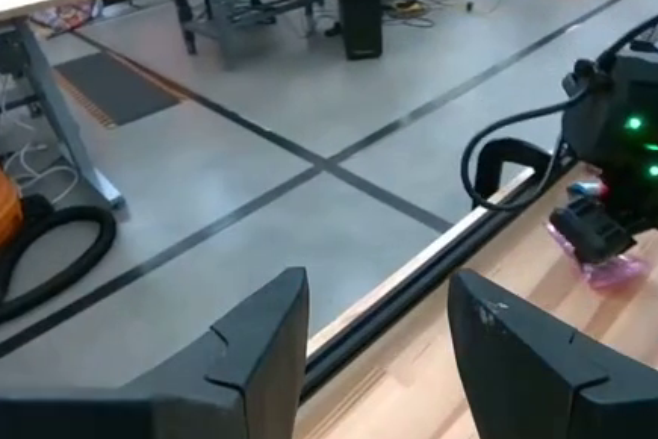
### Is the pink candy packet left or right of the robot hand?
right

### Is the pink candy packet beyond where the jaws end up after a 0.55 m advance along their pointing direction? Return a boolean.
False

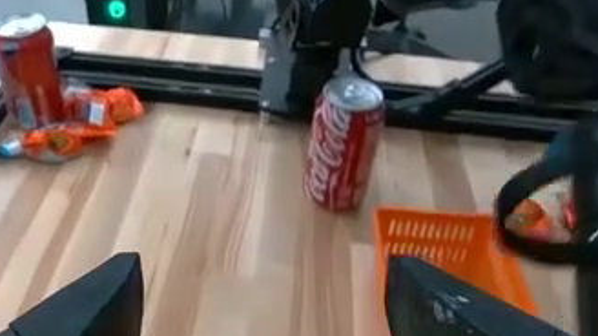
### Is the soda can at (349, 105) left or right of the robot hand?
right

### Is the soda can at (349, 105) beyond where the jaws end up after a 0.7 m advance along their pointing direction? Return a boolean.
False

